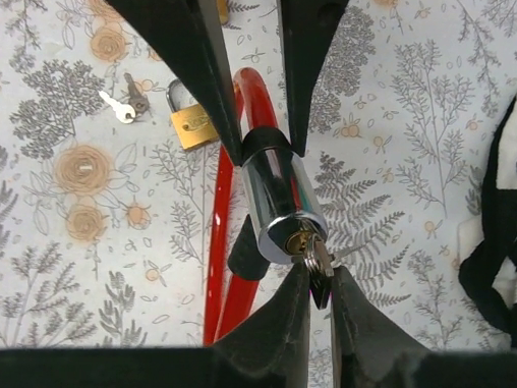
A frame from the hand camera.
camera range to the key at <126, 112> (mm): 351
direct distance the smaller padlock at <191, 122>–the chrome cylindrical lock barrel at <288, 217> (mm): 240
distant one of the chrome cylindrical lock barrel at <288, 217>, the smaller padlock at <191, 122>: smaller padlock
gripper opening for the chrome cylindrical lock barrel at <288, 217> (mm): 23
